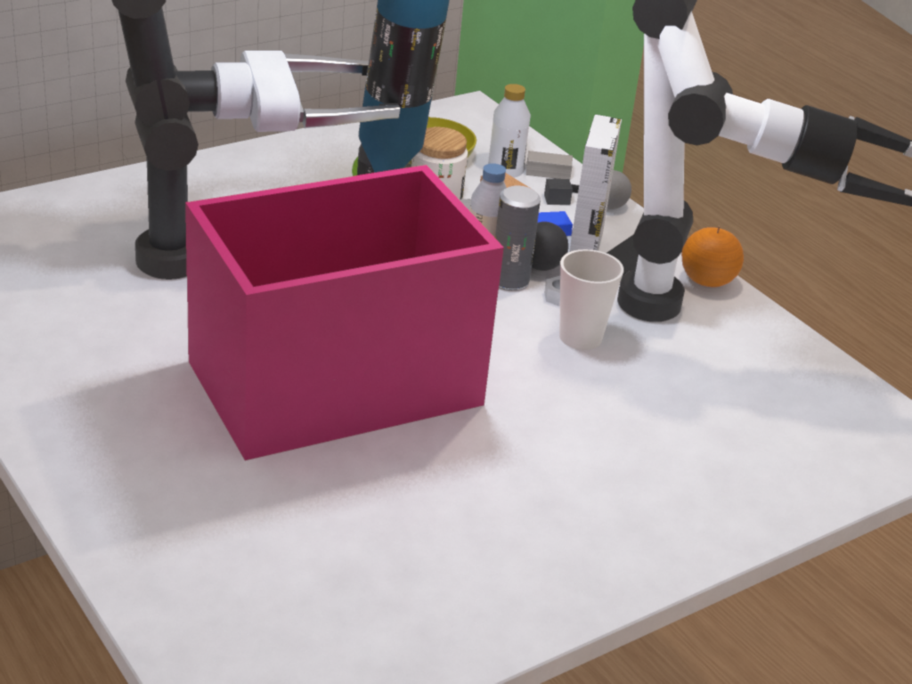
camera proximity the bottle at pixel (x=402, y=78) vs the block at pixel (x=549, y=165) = the bottle
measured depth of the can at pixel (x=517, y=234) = 1.96 meters
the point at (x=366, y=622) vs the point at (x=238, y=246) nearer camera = the point at (x=366, y=622)
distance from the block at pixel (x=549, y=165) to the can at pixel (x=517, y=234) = 0.34 meters
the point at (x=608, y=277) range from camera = 1.91 meters
